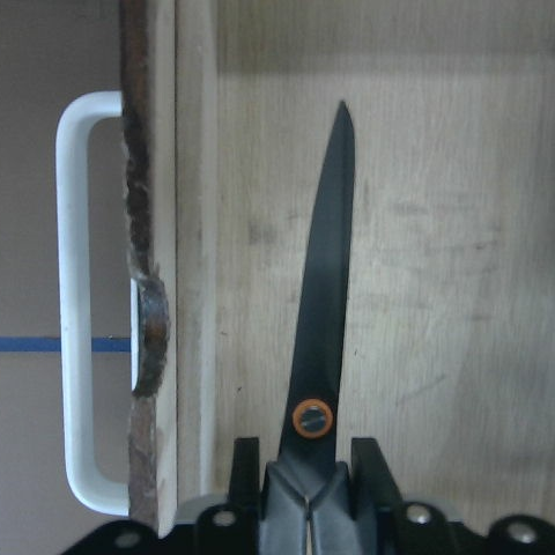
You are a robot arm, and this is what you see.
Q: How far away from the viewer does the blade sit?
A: 0.14m
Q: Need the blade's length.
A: 0.10m
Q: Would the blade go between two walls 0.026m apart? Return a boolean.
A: True
